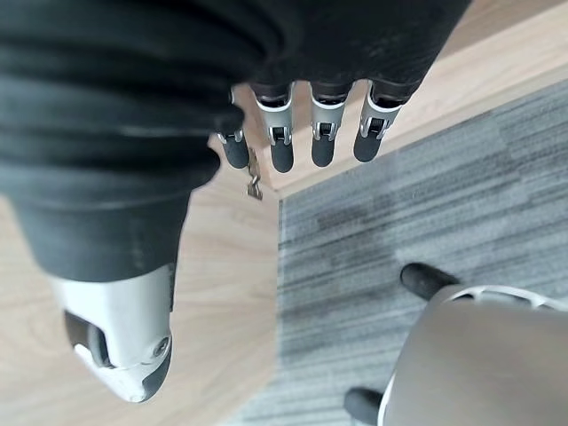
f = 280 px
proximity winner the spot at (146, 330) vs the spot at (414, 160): The spot at (146, 330)
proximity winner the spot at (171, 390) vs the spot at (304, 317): The spot at (171, 390)
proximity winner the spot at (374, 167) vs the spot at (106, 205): The spot at (106, 205)
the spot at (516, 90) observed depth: 20.2in
